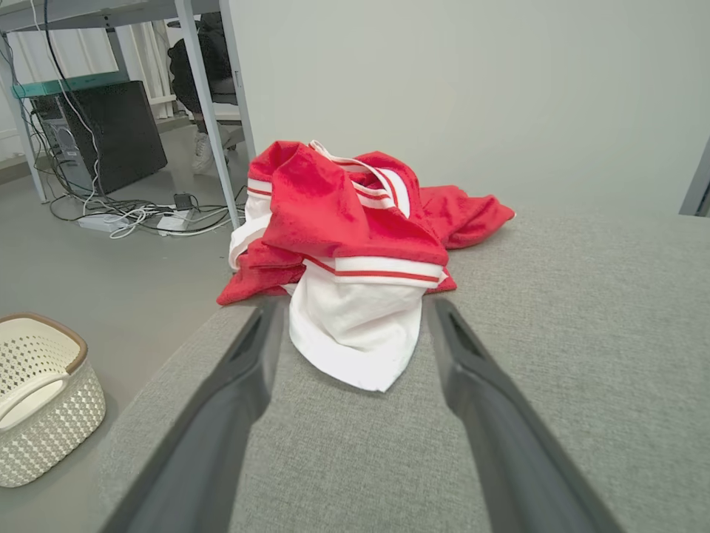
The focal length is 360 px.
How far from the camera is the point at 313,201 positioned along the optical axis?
31.1 centimetres

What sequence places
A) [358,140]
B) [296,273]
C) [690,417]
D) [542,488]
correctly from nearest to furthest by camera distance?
[542,488]
[690,417]
[296,273]
[358,140]

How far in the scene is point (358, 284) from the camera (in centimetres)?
24.4

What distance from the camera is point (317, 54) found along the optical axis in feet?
2.758

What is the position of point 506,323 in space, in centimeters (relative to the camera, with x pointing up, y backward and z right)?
(-4.1, -25.9, 11.1)

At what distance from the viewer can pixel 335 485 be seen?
0.584ft

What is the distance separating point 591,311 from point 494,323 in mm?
73

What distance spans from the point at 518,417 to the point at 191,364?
0.787ft

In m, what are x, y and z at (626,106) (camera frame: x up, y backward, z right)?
(0.296, -0.653, 0.502)

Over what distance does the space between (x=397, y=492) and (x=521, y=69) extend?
2.557 feet

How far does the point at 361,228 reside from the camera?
0.258 metres

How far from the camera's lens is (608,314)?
0.254 m

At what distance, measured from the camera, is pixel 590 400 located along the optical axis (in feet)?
0.659

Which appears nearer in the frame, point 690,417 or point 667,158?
point 690,417

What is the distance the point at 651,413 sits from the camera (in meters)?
0.189

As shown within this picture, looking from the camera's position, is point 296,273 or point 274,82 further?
point 274,82

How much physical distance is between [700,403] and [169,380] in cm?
32.6

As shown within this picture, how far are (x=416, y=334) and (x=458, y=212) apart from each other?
0.153 meters

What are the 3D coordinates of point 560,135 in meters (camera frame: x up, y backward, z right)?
(0.264, -0.722, 0.416)

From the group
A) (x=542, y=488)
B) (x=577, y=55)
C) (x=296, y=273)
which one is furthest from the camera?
(x=577, y=55)

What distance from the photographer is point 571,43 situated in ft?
2.115

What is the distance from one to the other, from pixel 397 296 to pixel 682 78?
2.396 feet
